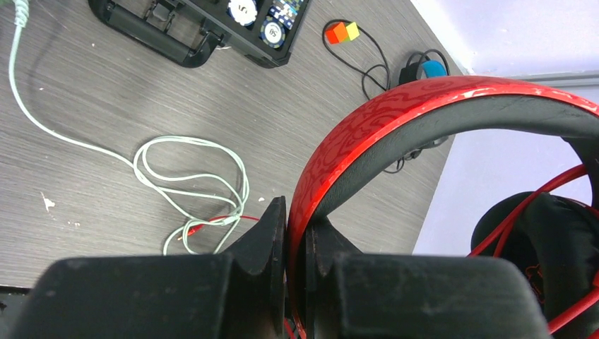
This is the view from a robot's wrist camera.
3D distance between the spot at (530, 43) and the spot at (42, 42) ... 88.5 centimeters
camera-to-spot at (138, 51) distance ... 37.5 centimeters
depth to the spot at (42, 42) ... 32.2 centimeters
